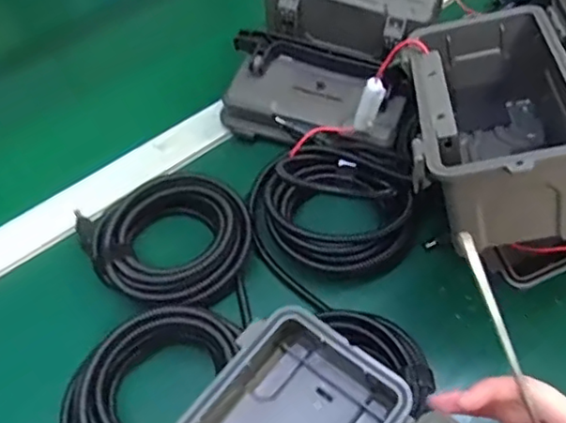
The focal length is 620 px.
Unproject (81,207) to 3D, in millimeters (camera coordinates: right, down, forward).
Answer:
(-170, -1, 570)

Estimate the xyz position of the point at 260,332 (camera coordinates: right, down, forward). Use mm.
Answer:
(-12, 74, 376)

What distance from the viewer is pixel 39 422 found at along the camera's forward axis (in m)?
0.513

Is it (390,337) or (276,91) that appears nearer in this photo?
(390,337)

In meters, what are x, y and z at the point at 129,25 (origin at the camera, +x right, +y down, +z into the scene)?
(-0.261, -0.322, 1.175)

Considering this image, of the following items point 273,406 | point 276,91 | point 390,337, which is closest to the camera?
point 273,406

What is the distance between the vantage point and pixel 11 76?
1124mm

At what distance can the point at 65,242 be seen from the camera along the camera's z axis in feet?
1.814

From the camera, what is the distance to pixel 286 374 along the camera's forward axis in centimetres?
38.8

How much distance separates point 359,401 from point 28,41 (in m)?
0.959

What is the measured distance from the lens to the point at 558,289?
0.480 meters

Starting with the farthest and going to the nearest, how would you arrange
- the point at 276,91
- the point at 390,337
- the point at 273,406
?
the point at 276,91
the point at 390,337
the point at 273,406

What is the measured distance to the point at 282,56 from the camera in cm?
60.6

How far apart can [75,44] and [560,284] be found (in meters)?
0.944

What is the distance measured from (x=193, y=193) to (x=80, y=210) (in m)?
0.104

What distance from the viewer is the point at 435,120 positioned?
0.387m

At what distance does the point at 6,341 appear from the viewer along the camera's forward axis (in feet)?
1.725

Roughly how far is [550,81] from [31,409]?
46.6cm

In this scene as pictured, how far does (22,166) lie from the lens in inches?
45.91

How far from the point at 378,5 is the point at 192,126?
0.207m

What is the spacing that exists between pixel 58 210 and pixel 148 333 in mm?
176
